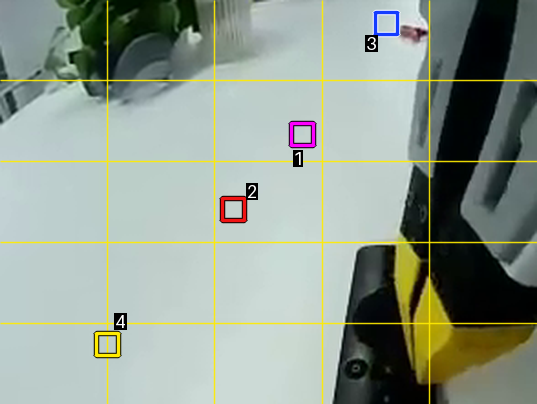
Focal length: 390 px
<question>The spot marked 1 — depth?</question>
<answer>roughly 32.2 cm</answer>
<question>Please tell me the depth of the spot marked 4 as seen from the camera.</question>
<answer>roughly 18.4 cm</answer>
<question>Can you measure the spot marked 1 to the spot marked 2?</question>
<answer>roughly 10.5 cm</answer>
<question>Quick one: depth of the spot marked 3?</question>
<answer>roughly 71.4 cm</answer>
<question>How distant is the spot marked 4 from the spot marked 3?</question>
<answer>roughly 75.6 cm</answer>
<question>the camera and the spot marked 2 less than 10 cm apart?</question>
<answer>no</answer>
